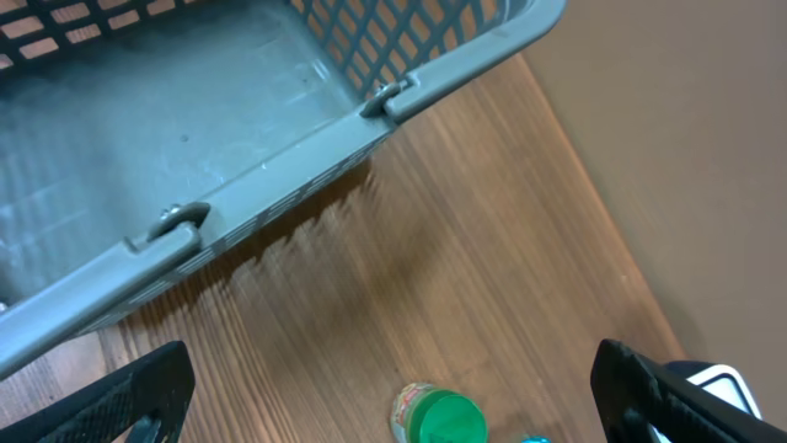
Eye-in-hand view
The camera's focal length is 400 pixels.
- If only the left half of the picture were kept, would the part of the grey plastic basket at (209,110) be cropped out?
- No.
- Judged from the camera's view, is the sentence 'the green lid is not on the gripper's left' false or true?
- True.
